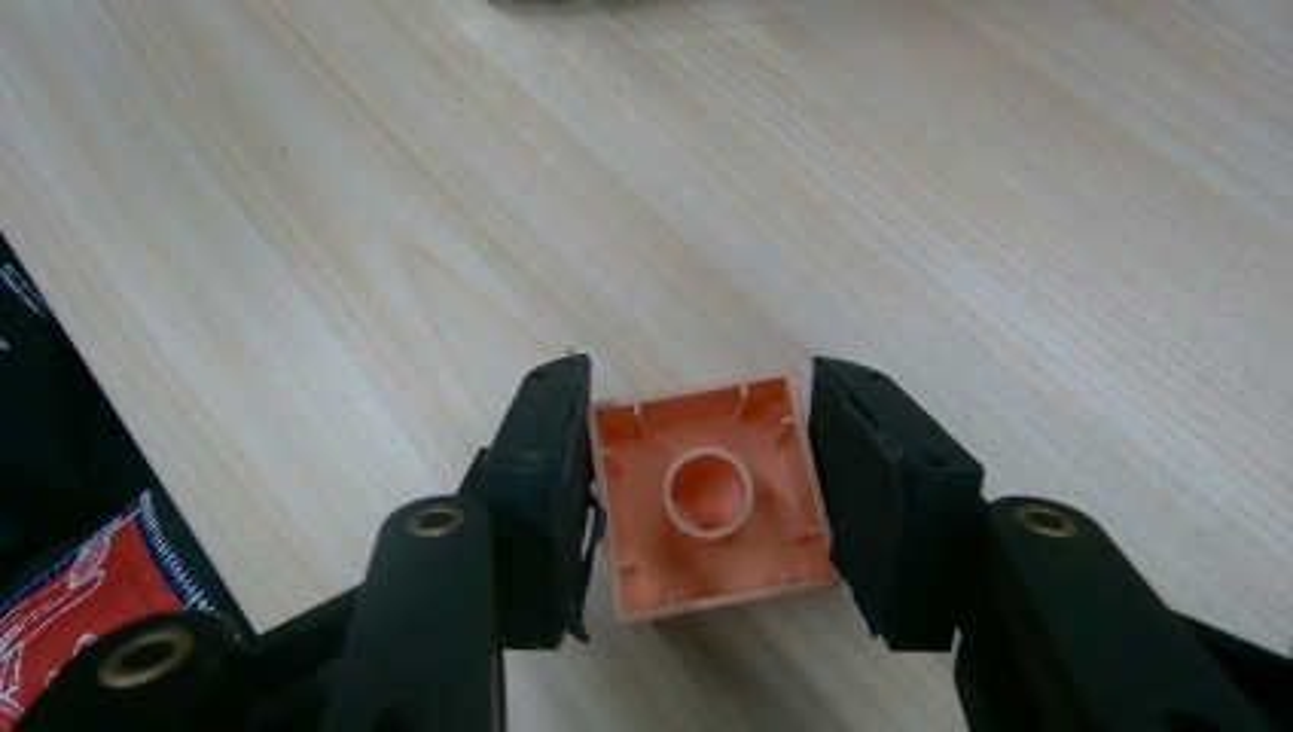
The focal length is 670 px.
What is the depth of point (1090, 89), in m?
0.138
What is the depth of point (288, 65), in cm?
15.7
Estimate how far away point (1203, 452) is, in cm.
11.5
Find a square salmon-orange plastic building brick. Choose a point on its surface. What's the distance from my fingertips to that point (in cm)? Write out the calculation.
Where the fingertips would meet: pixel (697, 404), depth ~ 11.2 cm
Square salmon-orange plastic building brick: pixel (702, 459), depth ~ 8.7 cm
Ahead = object depth - fingertip depth = 8.7 - 11.2 = -2.5 cm
Right of the fingertips ~ -0.1 cm
Down from the fingertips ~ 0.6 cm
Distance = sqrt(ahead**2 + right**2 + down**2) = sqrt((-2.5)**2 + (-0.1)**2 + 0.6**2) = 2.6 cm
